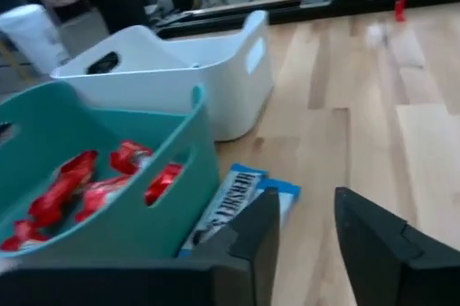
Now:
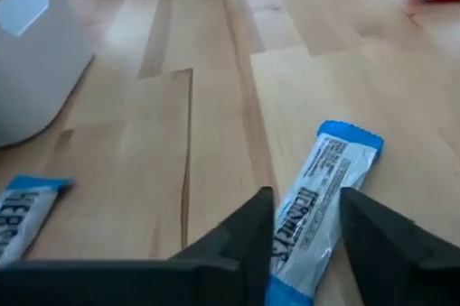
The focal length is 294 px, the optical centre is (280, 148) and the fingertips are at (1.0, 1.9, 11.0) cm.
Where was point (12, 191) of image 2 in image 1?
[237, 172]
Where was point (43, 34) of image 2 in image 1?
[258, 72]
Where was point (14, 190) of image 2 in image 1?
[239, 172]
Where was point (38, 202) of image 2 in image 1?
[254, 182]
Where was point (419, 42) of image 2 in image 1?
out of view
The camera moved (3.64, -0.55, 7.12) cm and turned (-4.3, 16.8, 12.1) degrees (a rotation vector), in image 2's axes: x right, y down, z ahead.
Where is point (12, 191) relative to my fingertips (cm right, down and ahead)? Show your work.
In image 1: (237, 172)
Lens distortion: small
Corrected for the turn = (237, 172) rotated by (4.3, -16.8, -12.1) degrees = (148, 170)
Disparity in x = 148 − 12 = 136 px
Pixels from centre = 148 − 280 = -132 px
Depth = (focal length × move right − pixels from centre × move ahead) / disparity = (294 × 3.64 − (-132) × 7.12) / 136 = (1070.16 − (-939.84)) / 136 = 2010 / 136 = 14.8 cm
Right of the camera ≈ -13.7 cm
Down from the camera ≈ 2.2 cm
Offset = (right, down, depth) − fingertips = (-13.7, 2.2, 14.8) − (1.0, 1.9, 11.0) = (-14.7, 0.3, 3.8) cm
Between the fingers? no
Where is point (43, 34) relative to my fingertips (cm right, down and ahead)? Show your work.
In image 1: (258, 72)
Lens distortion: small
Corrected for the turn = (258, 72) rotated by (4.3, -16.8, -12.1) degrees = (145, 58)
Disparity in x = 145 − 43 = 102 px
Pixels from centre = 145 − 280 = -135 px
Depth = (focal length × move right − pixels from centre × move ahead) / disparity = (294 × 3.64 − (-135) × 7.12) / 102 = (1070.16 − (-961.2)) / 102 = 2031.36 / 102 = 19.9 cm
Right of the camera ≈ -16.3 cm
Down from the camera ≈ -7.8 cm
Offset = (right, down, depth) − fingertips = (-16.3, -7.8, 19.9) − (1.0, 1.9, 11.0) = (-17.3, -9.7, 8.9) cm
Between the fingers? no
